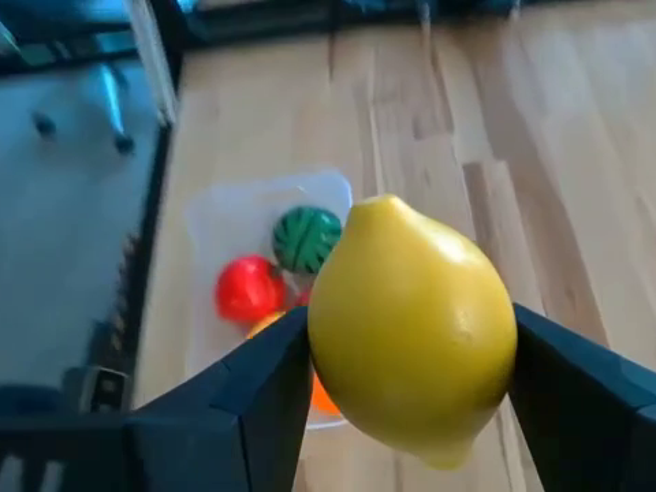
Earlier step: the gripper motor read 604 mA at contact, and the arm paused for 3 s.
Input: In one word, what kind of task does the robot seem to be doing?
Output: Sorting
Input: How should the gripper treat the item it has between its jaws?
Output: Hold it gently but firmly.
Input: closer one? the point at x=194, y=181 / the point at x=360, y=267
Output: the point at x=360, y=267
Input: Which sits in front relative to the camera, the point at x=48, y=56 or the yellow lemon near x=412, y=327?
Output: the yellow lemon near x=412, y=327
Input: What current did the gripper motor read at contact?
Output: The gripper motor read 604 mA at contact.
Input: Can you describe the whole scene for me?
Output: A dark gripper is holding a yellow lemon above a light wooden table. Below it, a clear plastic container holds a green ribbed item, a round red one and some orange ones. To the left, past the table's edge, there is a grey floor with what look like the wheels of a chair.
